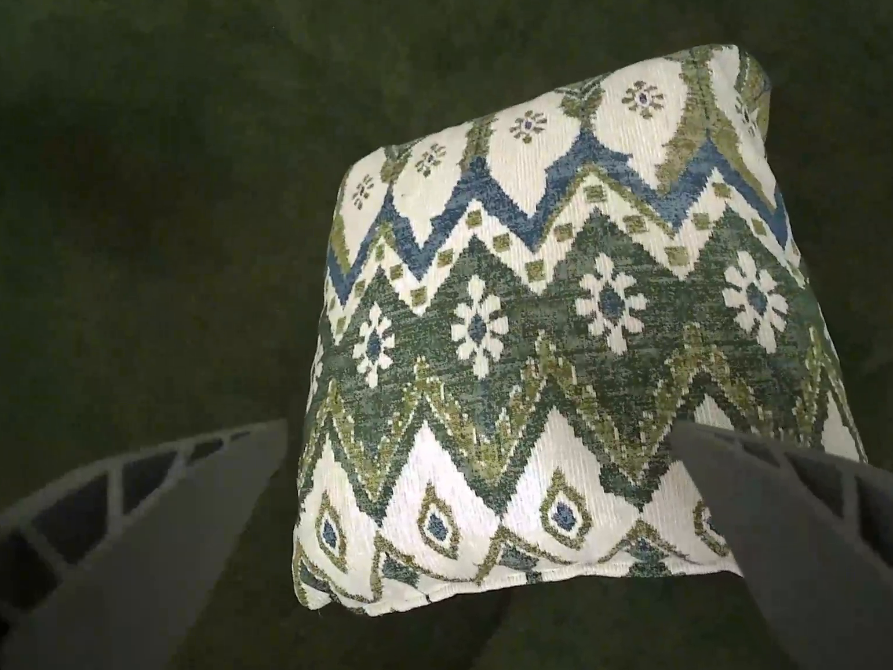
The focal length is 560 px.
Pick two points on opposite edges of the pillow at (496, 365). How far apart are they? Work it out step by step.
True span ≈ 35.1 cm
Edges: (306, 414), (807, 286)
Apparent span = sqrt((807 - 306)^2 + (414 - 286)^2) = 517 px
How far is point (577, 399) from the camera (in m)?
0.317
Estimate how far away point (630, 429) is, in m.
0.305
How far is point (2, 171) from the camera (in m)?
0.493
